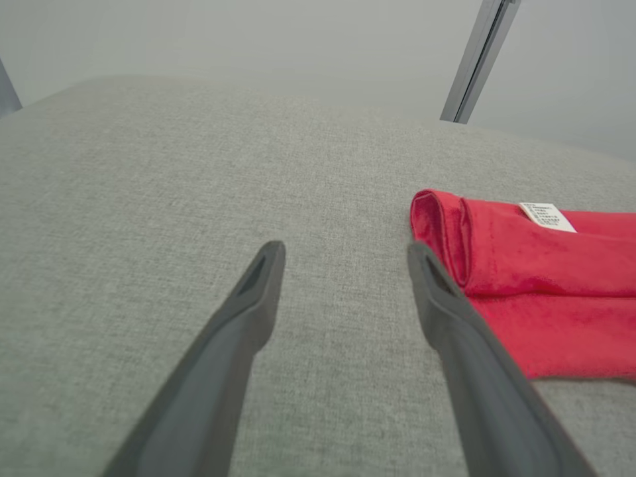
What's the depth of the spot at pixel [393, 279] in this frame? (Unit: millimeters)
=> 174 millimeters, roughly.
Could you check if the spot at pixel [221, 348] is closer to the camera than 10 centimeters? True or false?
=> true
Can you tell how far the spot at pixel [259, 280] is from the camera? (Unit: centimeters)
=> I'd estimate 8.6 centimeters.
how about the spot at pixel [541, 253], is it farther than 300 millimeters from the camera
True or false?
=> false
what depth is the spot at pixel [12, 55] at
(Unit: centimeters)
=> About 74.5 centimeters from the camera.
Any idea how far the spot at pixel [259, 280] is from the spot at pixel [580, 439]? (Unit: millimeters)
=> Roughly 150 millimeters in a straight line.
